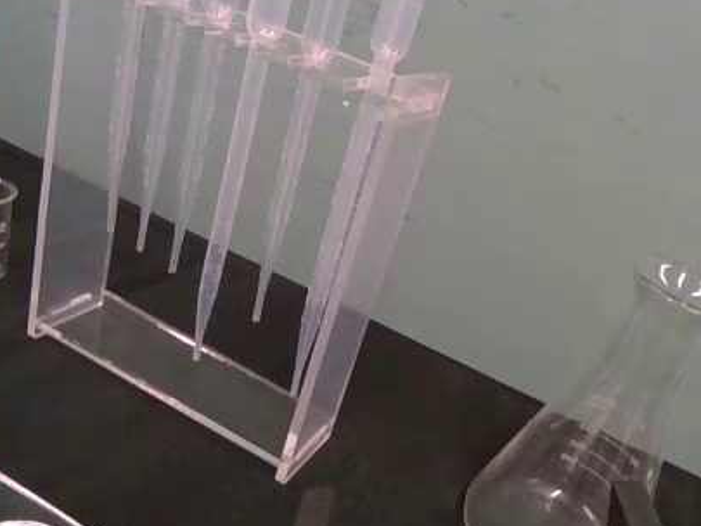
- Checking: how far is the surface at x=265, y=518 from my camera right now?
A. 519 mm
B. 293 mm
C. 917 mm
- B
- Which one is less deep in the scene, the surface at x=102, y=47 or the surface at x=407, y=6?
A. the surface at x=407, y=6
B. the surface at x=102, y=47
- A
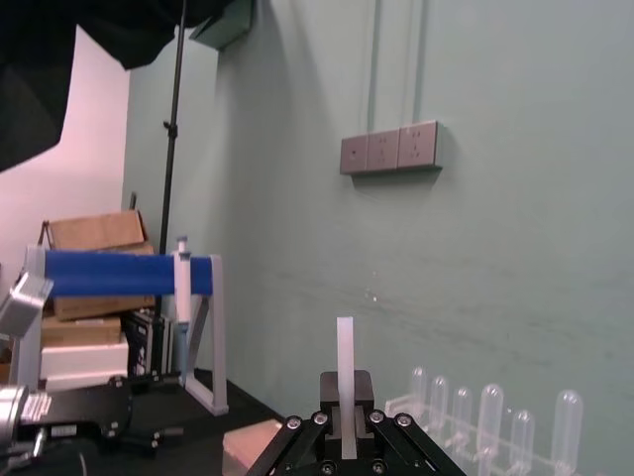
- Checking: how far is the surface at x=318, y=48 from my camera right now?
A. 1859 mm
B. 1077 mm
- B
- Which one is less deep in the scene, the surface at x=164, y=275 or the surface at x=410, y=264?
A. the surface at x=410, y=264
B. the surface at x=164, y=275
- B
